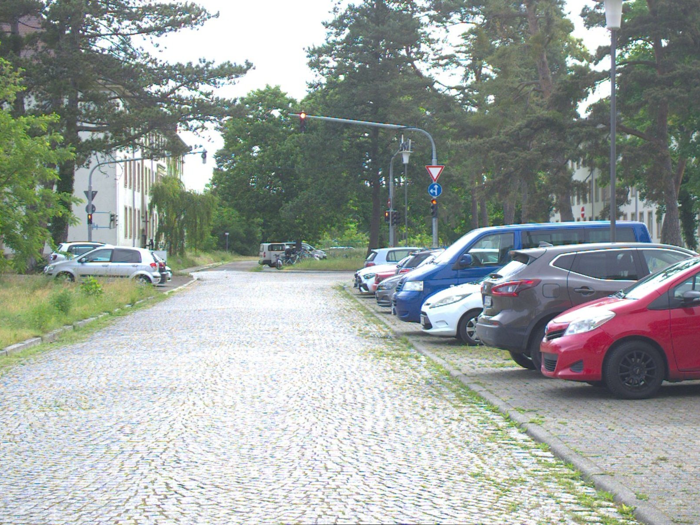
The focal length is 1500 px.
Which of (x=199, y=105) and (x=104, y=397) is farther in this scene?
(x=199, y=105)

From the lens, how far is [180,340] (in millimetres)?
23732

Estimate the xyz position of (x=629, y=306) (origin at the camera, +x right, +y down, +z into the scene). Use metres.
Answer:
(2.82, 0.45, 15.10)

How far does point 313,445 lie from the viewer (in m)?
11.4

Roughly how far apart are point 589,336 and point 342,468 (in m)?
5.57

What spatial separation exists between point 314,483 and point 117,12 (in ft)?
195

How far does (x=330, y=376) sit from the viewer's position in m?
17.3

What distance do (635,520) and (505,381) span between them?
8.72 metres

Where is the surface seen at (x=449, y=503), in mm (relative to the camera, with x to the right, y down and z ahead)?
(595, 1426, 8935)

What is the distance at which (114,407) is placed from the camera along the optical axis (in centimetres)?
1435

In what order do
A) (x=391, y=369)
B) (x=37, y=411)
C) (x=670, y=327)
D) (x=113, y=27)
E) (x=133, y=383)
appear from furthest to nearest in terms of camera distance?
(x=113, y=27)
(x=391, y=369)
(x=133, y=383)
(x=670, y=327)
(x=37, y=411)

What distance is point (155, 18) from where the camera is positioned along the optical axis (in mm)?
68121

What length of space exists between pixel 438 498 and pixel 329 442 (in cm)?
250

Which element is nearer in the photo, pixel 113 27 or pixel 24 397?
pixel 24 397

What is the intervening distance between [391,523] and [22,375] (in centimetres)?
1071

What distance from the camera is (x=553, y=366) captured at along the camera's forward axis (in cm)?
1598

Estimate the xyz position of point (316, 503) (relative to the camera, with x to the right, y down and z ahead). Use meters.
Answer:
(-0.20, 1.41, 8.83)

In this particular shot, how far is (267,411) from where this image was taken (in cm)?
1386

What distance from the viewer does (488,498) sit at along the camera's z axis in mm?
9212

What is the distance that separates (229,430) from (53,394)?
3.80m

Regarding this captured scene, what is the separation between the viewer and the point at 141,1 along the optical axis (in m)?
71.5

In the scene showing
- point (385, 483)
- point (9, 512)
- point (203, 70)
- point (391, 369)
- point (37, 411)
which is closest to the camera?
point (9, 512)

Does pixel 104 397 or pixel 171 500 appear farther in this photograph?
pixel 104 397
